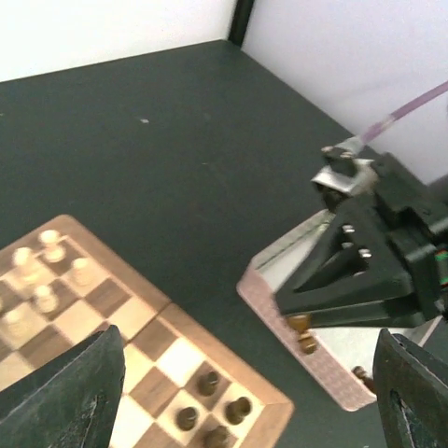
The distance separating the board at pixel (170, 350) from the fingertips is 23.7 cm.
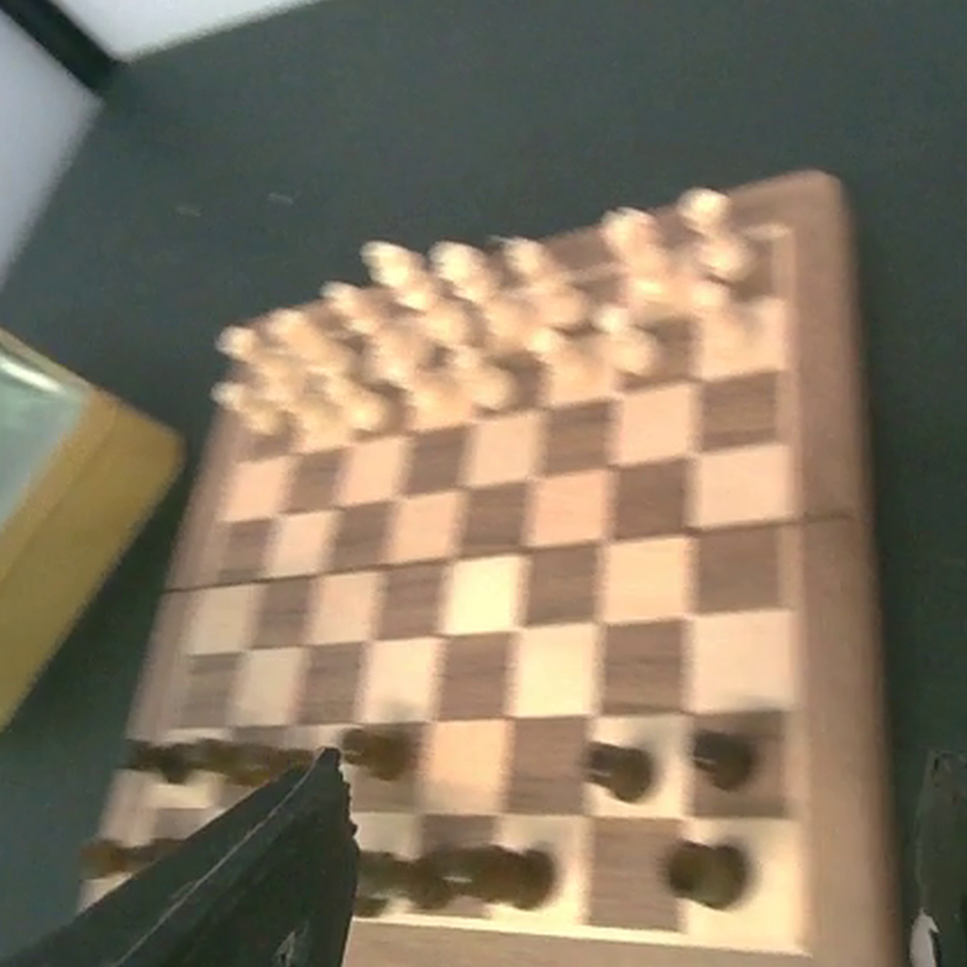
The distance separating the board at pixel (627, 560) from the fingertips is 20.3 cm.
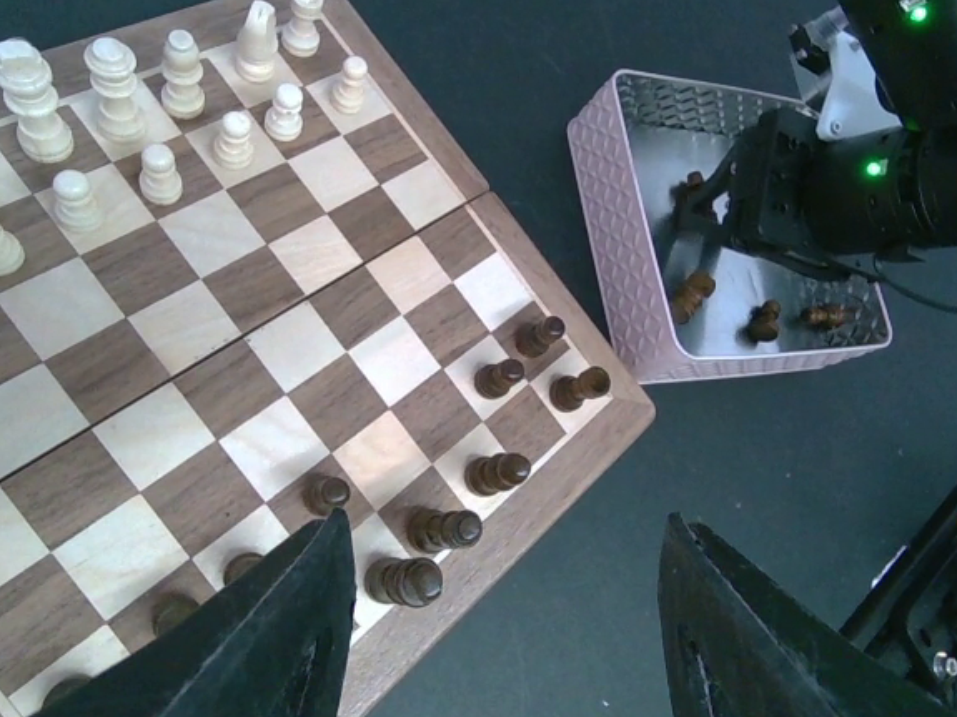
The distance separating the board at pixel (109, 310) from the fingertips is 21.3 cm.
